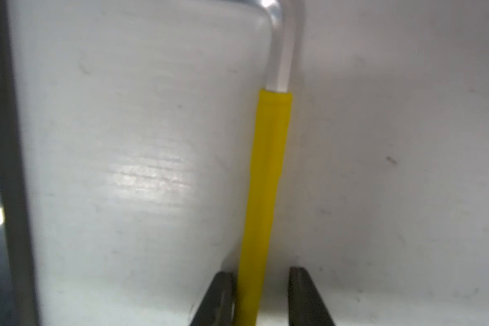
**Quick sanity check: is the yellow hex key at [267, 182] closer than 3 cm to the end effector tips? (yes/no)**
No

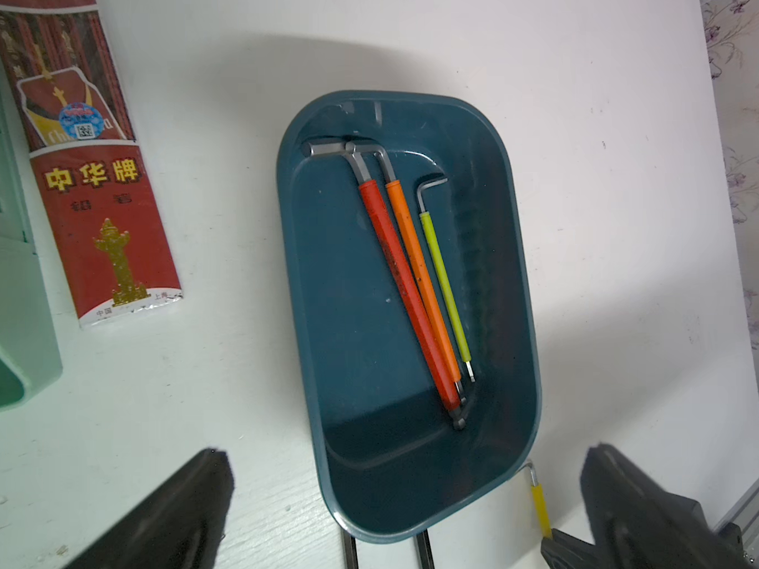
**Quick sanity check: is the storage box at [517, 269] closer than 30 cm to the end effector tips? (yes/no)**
Yes

